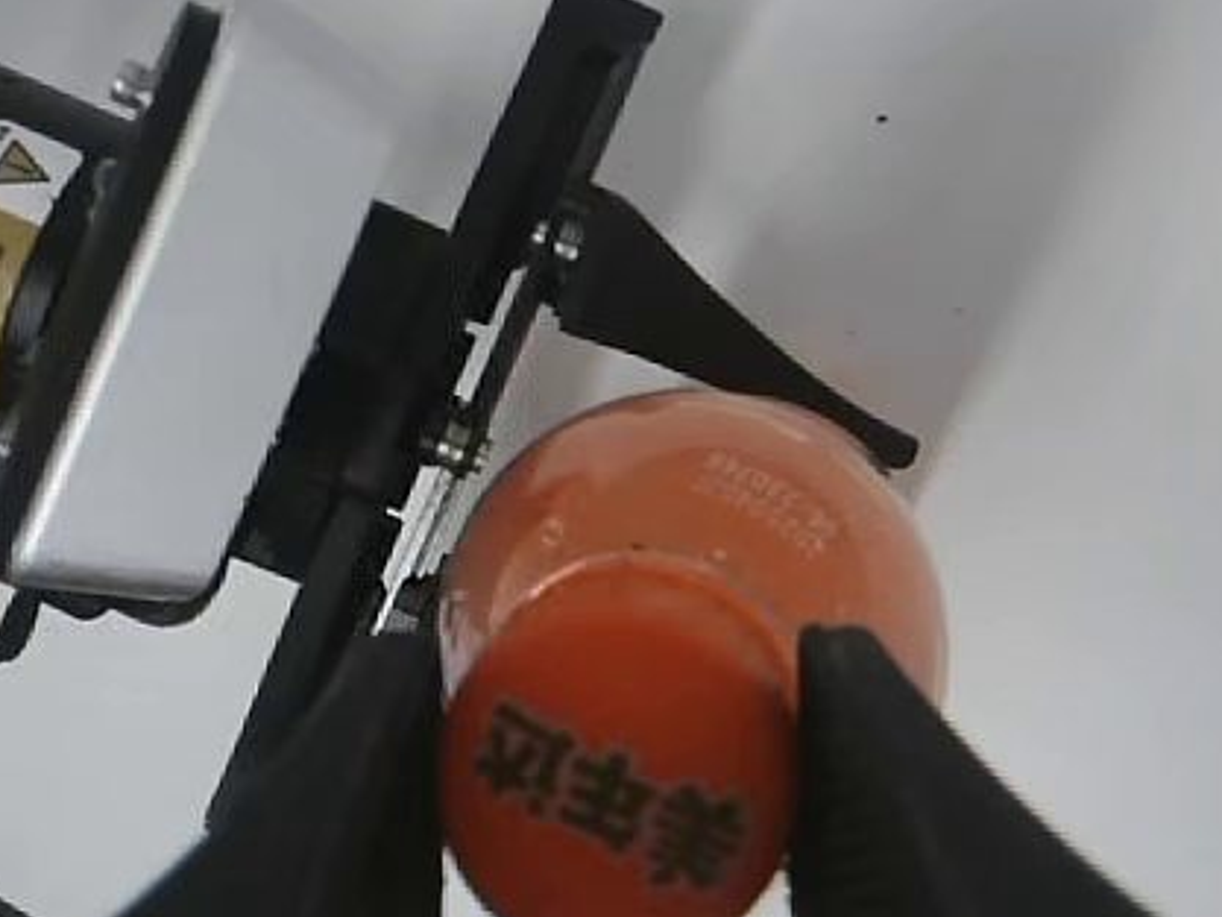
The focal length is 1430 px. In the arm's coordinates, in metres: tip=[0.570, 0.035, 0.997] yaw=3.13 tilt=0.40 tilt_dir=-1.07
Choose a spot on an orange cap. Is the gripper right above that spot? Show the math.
Orange cap: pixel (619, 792)
Going straight down, the gripper lands at: (626, 742)
Offset right in the picture ≈ 0.001 m
Offset up in the picture ≈ -0.001 m
Picture right, in the arm's axes = (cos(yaw), sin(yaw)) = (cos(3.13), sin(3.13)) = (-1.000, 0.012)
Picture up, in the arm's axes = (-sin(yaw), cos(yaw)) = (-0.012, -1.000)
Move = offset right · picture right + offset up · picture up = 0.001 · (-1.000, 0.012) + (-0.001) · (-0.012, -1.000) = (-0.001, 0.001) m
Goal = tip + move = (0.570, 0.035) + (-0.001, 0.001) = (0.569, 0.036) m
Distance to move = √((-0.001)² + 0.001²) = 0.001 m
Lined up (within 0.02 m)? 0.001 < 0.02, so yes
